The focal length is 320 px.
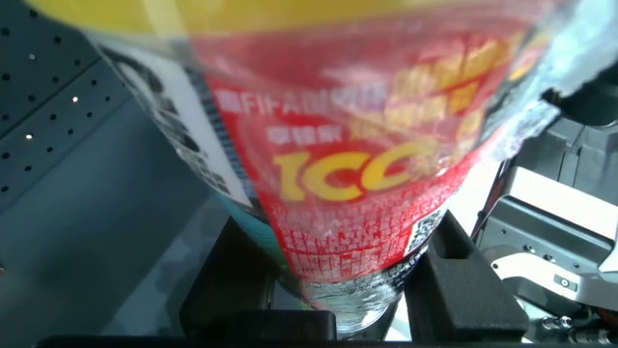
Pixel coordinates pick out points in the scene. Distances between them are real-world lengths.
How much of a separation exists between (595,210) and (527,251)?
4.02 inches

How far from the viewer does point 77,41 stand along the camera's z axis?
0.930 ft

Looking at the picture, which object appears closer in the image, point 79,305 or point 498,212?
point 79,305

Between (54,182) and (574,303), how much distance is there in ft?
1.890

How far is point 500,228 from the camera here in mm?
418

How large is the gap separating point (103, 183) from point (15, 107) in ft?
0.296

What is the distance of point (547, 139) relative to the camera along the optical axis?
0.454m

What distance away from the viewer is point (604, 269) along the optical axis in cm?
38.8

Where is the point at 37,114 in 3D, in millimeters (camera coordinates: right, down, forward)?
(-244, -59, 280)

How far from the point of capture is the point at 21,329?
25.0 centimetres

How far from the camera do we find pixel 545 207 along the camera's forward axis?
40.3 cm

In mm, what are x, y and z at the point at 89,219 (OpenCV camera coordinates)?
(-201, 37, 286)

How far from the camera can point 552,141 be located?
45.2cm

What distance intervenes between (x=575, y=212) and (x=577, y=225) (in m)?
0.018

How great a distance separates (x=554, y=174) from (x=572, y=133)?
7.7 cm

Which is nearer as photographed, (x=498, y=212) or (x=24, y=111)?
(x=24, y=111)

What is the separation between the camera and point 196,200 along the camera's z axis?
0.968ft

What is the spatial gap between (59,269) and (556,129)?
2.051 feet

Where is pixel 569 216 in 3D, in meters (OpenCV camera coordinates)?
(0.332, 0.046, 0.397)

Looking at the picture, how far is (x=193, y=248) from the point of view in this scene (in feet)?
0.897

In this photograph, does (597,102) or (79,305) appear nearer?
(79,305)
